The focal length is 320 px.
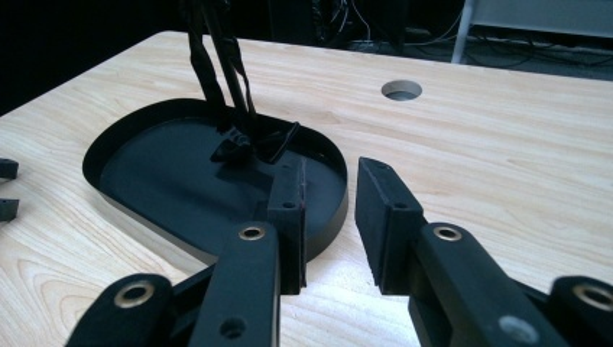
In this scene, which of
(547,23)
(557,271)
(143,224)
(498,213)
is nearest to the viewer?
(557,271)

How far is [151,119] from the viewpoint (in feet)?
1.297

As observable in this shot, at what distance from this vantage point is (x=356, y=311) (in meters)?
0.213

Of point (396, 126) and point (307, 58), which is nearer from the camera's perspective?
point (396, 126)

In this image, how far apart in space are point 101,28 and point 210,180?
3.347ft

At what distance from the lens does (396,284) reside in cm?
8.0

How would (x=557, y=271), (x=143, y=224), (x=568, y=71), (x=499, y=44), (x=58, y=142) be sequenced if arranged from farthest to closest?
(x=499, y=44)
(x=568, y=71)
(x=58, y=142)
(x=143, y=224)
(x=557, y=271)

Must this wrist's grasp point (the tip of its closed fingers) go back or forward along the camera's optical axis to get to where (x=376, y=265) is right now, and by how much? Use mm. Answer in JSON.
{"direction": "back", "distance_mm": 31}

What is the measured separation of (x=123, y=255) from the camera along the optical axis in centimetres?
27.1

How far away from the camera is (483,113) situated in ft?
1.122

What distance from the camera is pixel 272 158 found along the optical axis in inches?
10.62

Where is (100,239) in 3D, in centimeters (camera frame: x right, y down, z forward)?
(-18.9, 6.1, 28.8)

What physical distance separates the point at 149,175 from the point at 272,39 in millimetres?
1303

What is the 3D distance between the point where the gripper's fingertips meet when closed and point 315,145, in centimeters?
20.8

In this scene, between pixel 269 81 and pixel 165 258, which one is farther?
pixel 269 81

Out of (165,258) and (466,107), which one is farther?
(466,107)

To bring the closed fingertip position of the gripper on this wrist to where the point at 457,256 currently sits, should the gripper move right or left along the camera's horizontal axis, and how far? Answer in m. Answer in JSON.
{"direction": "right", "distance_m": 0.021}

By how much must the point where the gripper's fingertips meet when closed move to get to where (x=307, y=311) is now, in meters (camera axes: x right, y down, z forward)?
(-0.008, 0.089, 0.105)

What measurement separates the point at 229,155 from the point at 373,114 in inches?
6.72

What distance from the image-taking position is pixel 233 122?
1.122ft

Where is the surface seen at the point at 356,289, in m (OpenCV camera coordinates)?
(0.036, 0.083, 0.224)

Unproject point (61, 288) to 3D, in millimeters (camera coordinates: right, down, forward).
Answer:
(-201, 95, 257)

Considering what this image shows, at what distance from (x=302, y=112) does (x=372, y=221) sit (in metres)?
0.316

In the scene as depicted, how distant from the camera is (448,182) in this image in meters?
0.280

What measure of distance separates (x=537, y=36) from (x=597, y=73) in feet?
1.154

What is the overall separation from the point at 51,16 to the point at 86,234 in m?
0.963

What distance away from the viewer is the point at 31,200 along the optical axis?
13.36 inches
